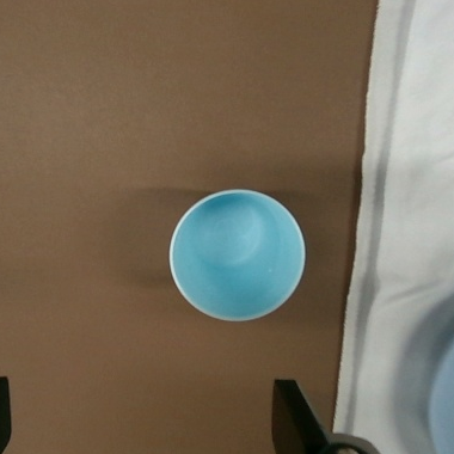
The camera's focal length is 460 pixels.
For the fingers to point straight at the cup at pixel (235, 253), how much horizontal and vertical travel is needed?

Translate 5.9 cm to the right and 3.0 cm up.

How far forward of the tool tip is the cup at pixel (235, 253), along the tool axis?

Something like 18.6 cm.

